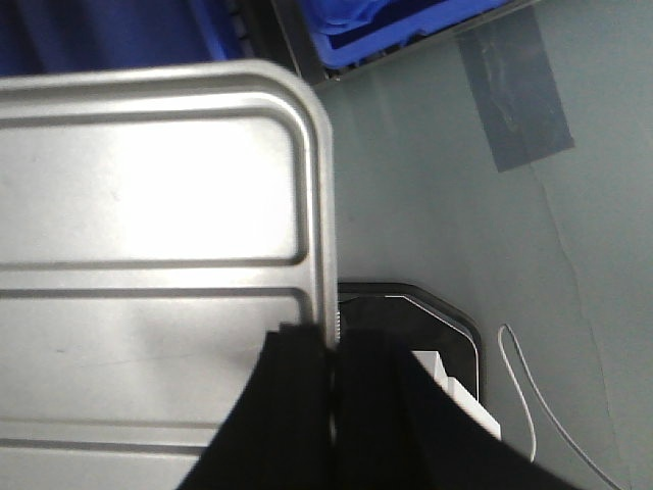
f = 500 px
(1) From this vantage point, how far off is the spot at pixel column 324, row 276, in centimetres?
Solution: about 12.1 centimetres
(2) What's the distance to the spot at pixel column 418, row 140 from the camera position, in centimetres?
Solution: about 98.5 centimetres
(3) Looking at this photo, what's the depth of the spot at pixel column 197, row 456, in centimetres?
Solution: about 6.4 centimetres
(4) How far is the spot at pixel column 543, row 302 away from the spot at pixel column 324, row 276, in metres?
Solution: about 0.917 metres
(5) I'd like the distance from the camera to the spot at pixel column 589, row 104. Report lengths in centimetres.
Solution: about 98.6 centimetres
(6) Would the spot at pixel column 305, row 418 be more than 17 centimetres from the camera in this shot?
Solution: no
